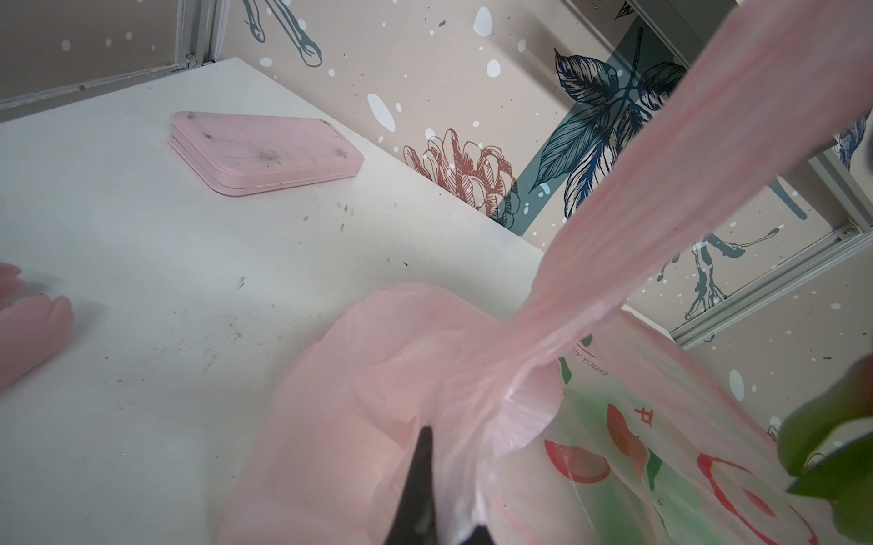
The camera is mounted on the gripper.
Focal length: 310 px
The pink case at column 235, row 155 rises 32mm from the work surface.
